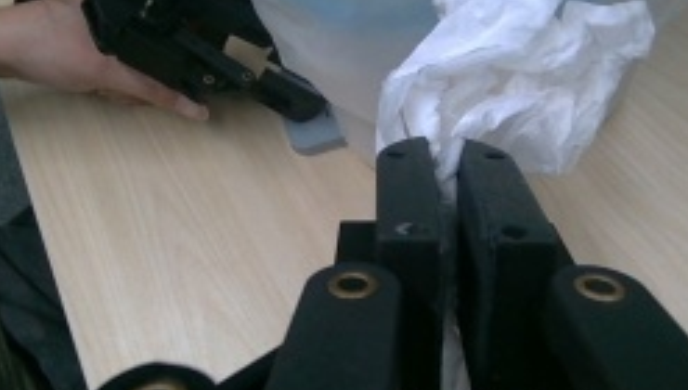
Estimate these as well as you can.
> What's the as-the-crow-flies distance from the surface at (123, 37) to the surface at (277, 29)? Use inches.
about 4.0 inches
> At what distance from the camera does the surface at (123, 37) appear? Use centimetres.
about 31.4 centimetres
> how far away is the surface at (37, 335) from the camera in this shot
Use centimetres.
about 43.8 centimetres
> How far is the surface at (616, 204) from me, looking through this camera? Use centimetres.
about 31.9 centimetres
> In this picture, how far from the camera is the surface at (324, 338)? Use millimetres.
about 62 millimetres
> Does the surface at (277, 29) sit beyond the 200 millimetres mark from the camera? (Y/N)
Y
